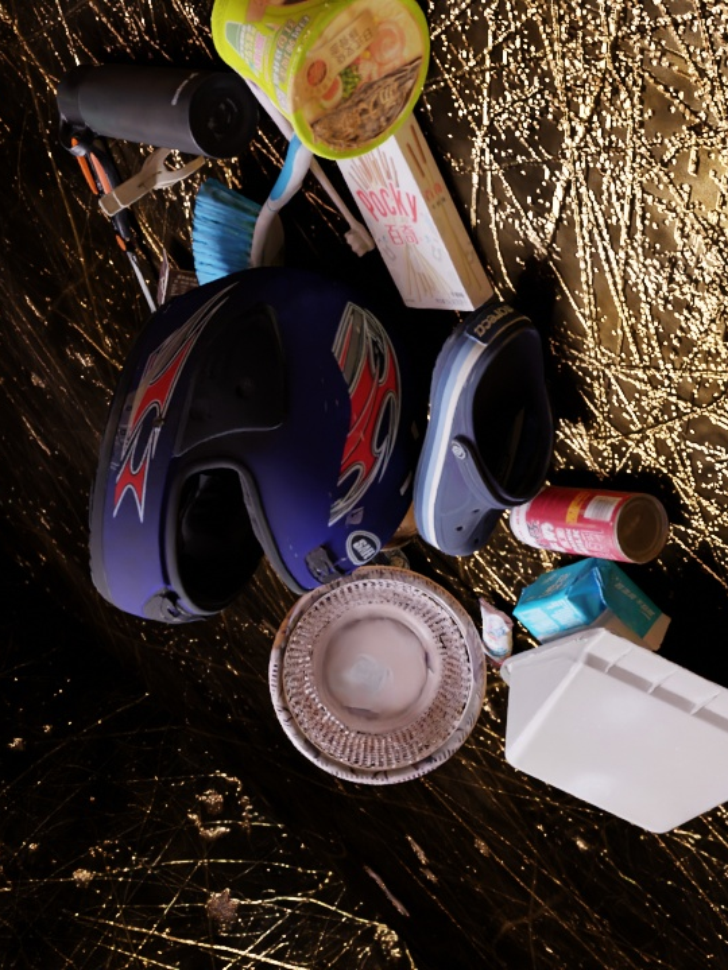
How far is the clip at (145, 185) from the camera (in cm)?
111.9
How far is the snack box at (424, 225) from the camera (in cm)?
91.9
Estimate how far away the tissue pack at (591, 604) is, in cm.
106.6
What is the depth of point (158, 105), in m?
1.04
